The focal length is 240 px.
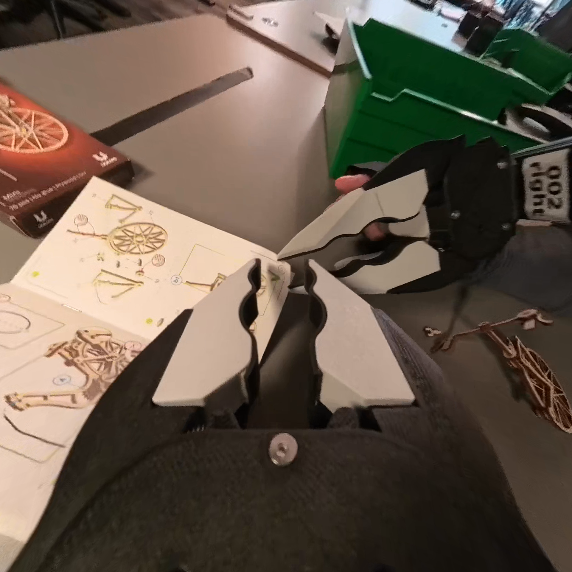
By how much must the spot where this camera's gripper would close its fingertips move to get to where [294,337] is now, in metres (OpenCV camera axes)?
(0.006, 0.054, 0.029)

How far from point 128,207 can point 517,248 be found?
35.3cm

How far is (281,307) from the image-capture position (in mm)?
182

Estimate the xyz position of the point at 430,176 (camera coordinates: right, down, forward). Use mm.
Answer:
(89, -67, 147)

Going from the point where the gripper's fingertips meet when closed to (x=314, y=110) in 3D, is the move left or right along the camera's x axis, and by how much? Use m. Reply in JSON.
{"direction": "right", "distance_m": 0.043}

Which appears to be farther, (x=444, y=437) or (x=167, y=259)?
(x=167, y=259)

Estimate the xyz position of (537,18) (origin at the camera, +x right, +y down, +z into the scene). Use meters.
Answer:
(3.650, -3.875, 3.481)

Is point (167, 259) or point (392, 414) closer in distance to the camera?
point (392, 414)

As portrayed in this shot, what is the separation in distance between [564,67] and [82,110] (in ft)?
4.07

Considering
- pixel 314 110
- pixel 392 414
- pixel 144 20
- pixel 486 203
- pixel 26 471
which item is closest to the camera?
pixel 392 414

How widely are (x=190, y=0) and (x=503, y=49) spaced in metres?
2.97

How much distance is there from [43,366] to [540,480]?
1.107ft

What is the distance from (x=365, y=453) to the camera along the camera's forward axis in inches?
1.95

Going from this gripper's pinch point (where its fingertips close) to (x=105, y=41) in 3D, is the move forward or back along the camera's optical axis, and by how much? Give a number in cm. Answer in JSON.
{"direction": "forward", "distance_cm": 15.9}

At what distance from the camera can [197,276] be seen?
0.18 metres

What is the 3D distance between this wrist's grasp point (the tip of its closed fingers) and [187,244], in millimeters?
83

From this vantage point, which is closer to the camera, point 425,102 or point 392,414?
point 392,414

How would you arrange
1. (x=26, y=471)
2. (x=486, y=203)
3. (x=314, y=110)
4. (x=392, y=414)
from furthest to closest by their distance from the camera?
1. (x=314, y=110)
2. (x=486, y=203)
3. (x=26, y=471)
4. (x=392, y=414)

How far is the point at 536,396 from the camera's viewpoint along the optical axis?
0.18 m

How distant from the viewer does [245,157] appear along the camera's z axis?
0.886 feet

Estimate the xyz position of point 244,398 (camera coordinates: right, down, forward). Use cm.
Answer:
(-1.3, 3.4, 7.3)

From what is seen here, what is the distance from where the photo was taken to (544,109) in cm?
60.1

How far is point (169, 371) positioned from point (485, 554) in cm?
7.5

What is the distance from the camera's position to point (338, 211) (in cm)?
14.3

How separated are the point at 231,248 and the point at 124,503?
0.529 ft

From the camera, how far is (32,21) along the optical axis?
142.9 cm

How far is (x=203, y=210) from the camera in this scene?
0.22m
